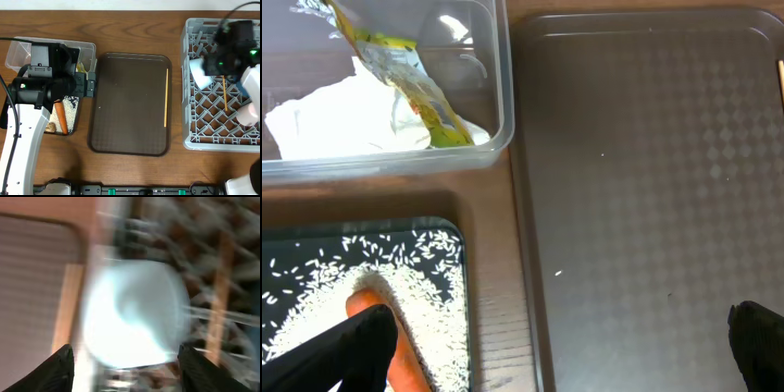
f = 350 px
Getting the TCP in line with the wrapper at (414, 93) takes 11cm left and 3cm up.
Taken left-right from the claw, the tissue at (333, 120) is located 19cm left.
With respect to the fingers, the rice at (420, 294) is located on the left.
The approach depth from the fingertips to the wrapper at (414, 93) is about 20cm.
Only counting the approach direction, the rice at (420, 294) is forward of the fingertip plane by 16cm.
